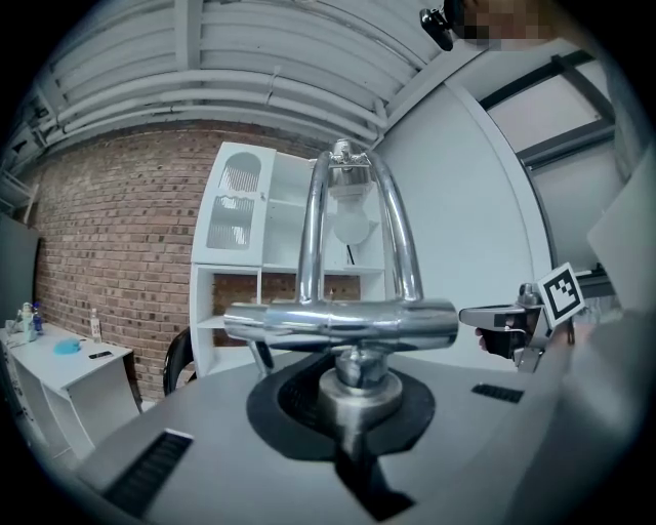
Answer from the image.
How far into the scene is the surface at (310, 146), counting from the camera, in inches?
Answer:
about 46.4 in
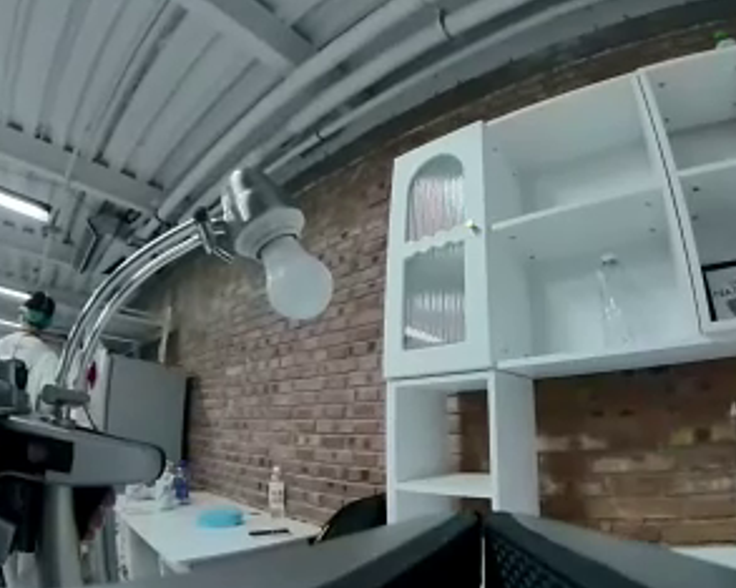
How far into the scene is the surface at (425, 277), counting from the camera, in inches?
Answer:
about 35.7 in
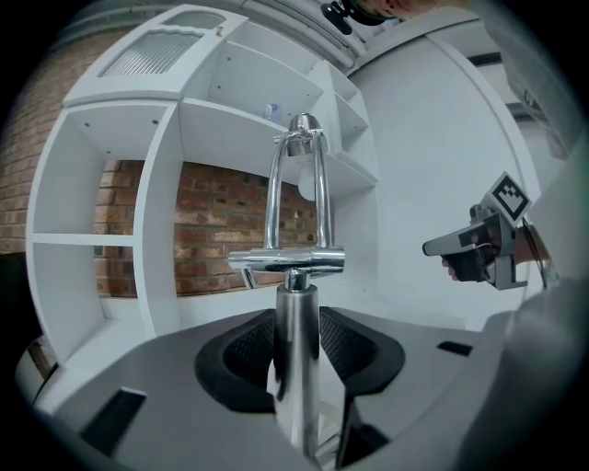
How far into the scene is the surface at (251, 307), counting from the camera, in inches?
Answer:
about 17.7 in
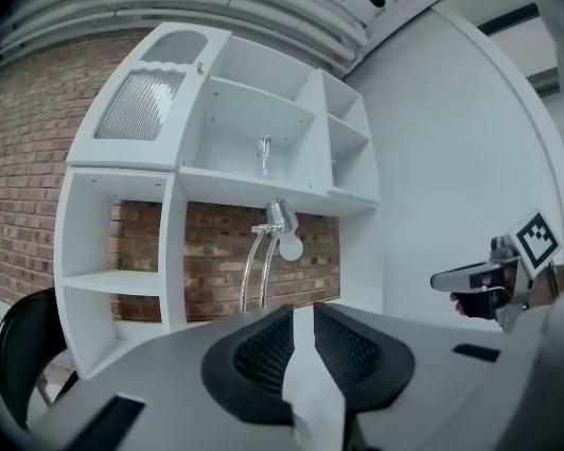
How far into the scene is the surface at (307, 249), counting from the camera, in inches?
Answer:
about 30.3 in
